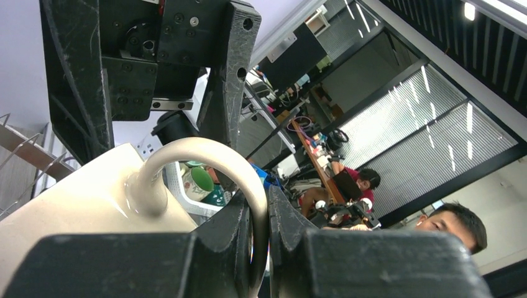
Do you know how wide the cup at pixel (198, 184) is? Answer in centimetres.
roughly 9.7 cm
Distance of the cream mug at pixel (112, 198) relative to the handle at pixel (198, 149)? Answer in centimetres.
roughly 3.9 cm
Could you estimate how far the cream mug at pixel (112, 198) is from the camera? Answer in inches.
roughly 4.1 in
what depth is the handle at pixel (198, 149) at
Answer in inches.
roughly 4.0 in
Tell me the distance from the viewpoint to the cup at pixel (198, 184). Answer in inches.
roughly 34.5 in
